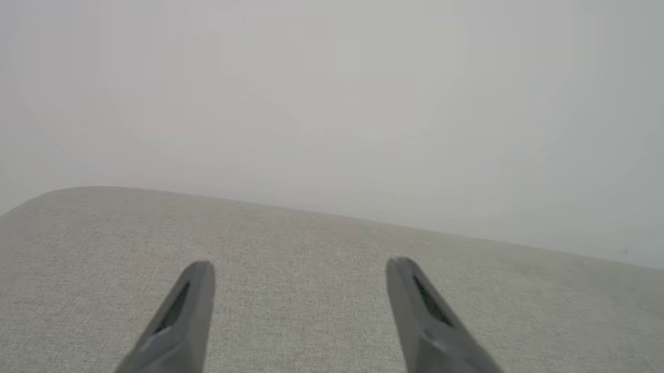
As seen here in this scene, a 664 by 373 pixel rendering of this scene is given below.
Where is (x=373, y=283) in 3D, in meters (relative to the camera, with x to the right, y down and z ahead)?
(0.039, 0.090, 0.389)

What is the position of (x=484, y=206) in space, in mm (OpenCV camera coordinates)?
(261, 36, 751)

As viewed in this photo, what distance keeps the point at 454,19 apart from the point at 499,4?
0.064 m

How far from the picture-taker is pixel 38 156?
0.674 meters

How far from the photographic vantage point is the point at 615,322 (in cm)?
40.1

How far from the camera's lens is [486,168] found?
0.728 m

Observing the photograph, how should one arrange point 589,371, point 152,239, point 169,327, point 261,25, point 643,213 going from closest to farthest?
1. point 169,327
2. point 589,371
3. point 152,239
4. point 261,25
5. point 643,213

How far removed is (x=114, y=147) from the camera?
0.677 m

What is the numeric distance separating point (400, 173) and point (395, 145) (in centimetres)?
4.8

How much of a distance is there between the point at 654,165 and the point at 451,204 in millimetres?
343

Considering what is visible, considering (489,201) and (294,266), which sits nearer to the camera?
(294,266)

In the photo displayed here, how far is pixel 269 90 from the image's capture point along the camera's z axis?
0.664 meters

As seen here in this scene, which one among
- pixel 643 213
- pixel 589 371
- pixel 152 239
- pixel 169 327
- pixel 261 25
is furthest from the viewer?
pixel 643 213

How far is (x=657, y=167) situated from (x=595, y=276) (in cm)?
36.8

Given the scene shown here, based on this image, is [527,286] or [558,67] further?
[558,67]

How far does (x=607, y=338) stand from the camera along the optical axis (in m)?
0.372

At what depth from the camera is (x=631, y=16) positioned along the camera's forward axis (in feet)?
2.170

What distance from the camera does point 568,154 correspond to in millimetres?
728

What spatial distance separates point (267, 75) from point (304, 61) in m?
0.058

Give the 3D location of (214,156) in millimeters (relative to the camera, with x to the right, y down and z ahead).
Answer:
(-188, -48, 692)

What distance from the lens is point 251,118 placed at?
67.6 centimetres

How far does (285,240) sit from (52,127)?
0.472 m
